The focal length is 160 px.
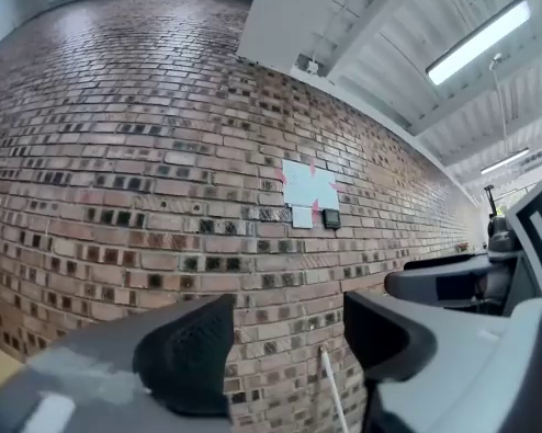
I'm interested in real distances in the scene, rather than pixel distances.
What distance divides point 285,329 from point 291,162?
68.6cm

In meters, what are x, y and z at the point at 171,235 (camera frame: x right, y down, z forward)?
(-0.320, 0.061, 0.499)

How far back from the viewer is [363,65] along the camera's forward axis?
1.06m

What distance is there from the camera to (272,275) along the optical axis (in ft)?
1.88

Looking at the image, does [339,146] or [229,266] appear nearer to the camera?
[229,266]

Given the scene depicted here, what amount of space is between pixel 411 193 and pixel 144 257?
173.6 centimetres

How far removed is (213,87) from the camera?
0.71 m

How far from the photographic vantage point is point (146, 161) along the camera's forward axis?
524 millimetres

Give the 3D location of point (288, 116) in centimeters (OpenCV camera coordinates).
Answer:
(8.6, -54.8, 81.9)

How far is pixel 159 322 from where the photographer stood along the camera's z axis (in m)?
0.05

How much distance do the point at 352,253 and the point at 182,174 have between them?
79.1cm

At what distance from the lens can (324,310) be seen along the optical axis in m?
0.59

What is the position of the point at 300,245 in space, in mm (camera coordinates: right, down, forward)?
(113, 113, 639)

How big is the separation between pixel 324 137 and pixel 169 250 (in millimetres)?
929

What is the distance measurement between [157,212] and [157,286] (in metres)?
0.24

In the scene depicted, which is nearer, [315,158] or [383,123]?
[315,158]

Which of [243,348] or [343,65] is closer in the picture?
[243,348]

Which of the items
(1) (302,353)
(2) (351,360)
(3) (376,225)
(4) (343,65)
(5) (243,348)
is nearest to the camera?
(5) (243,348)

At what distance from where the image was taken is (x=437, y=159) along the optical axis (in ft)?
6.12

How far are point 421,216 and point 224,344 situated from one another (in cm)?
164.2

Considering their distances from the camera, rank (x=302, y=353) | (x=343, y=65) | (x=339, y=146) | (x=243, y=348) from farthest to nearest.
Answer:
(x=343, y=65) > (x=339, y=146) > (x=302, y=353) > (x=243, y=348)

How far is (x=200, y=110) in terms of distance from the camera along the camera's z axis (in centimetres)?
65.2

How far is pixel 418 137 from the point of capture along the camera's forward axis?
1596 mm
